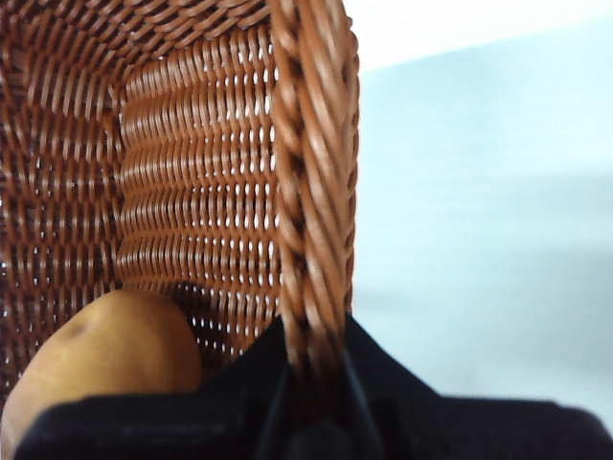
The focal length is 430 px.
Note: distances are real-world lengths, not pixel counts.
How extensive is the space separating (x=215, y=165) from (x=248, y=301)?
0.062 meters

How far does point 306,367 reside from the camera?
10.0 cm

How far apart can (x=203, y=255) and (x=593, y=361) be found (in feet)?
0.718

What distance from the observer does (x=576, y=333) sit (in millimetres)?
249

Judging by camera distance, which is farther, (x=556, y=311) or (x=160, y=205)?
(x=556, y=311)

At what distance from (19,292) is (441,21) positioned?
0.367 meters

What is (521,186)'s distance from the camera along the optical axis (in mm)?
292

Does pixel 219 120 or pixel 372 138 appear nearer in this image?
pixel 219 120

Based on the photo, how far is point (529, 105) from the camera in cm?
30.8

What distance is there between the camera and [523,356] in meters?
0.259

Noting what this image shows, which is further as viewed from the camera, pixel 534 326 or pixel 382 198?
pixel 382 198

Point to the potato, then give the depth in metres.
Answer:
[105,359], 0.151 metres

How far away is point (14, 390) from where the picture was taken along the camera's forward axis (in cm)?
15.0

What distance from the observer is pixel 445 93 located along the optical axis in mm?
348

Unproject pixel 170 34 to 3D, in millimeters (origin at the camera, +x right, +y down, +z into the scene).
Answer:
(-66, -89, 198)

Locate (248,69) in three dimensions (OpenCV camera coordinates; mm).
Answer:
(-28, -68, 184)

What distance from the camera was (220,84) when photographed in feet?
0.633

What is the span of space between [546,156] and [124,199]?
0.869 ft
